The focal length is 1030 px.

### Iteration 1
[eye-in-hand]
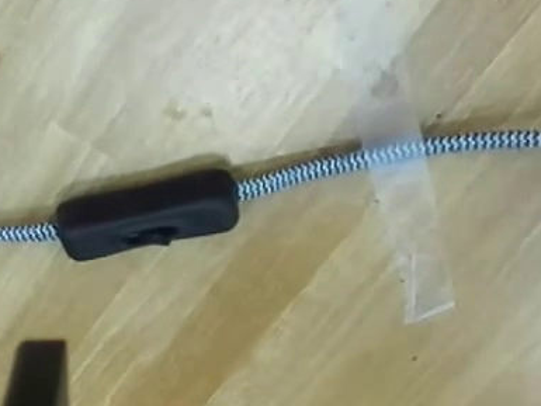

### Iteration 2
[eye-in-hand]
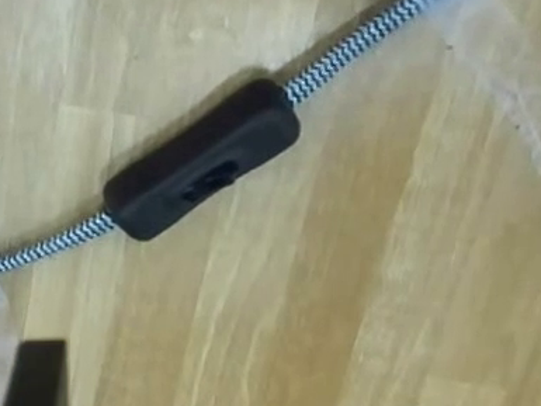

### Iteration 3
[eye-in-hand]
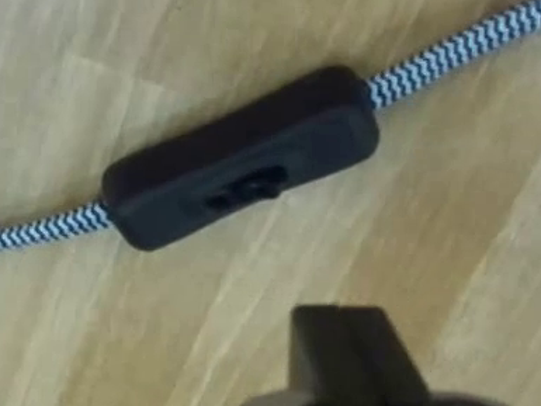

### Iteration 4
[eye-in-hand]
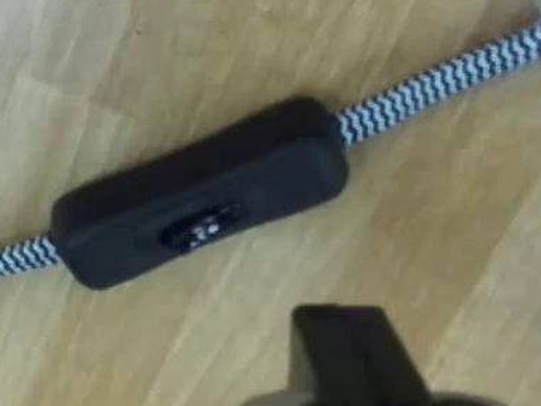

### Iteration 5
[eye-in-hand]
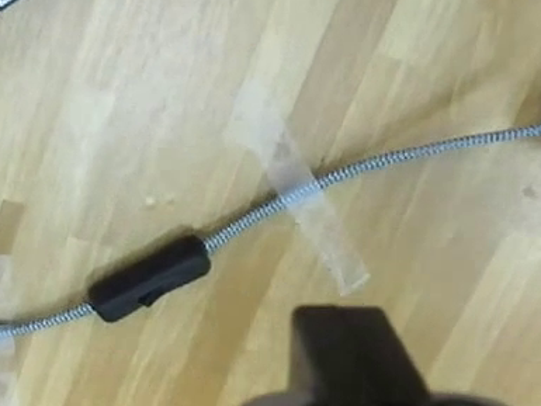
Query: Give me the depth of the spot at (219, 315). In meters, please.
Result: 0.514 m
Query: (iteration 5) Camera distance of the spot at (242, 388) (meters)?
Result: 0.536 m
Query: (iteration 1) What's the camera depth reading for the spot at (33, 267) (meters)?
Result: 0.347 m
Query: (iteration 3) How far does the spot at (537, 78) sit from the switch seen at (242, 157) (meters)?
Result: 0.065 m
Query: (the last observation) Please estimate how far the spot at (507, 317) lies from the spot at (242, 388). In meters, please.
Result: 0.145 m
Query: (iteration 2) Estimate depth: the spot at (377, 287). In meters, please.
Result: 0.321 m
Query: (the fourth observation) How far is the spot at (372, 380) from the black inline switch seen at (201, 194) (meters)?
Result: 0.059 m
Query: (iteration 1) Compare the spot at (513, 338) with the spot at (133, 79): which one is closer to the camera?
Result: the spot at (133, 79)
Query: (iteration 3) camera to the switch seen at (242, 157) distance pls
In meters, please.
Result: 0.205 m
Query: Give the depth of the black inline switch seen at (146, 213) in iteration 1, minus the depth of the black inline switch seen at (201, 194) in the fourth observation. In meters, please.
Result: 0.133 m
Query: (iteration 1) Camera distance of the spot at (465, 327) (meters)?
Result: 0.369 m
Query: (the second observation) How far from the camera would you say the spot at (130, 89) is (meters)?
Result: 0.288 m
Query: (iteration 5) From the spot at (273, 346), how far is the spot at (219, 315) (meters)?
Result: 0.035 m
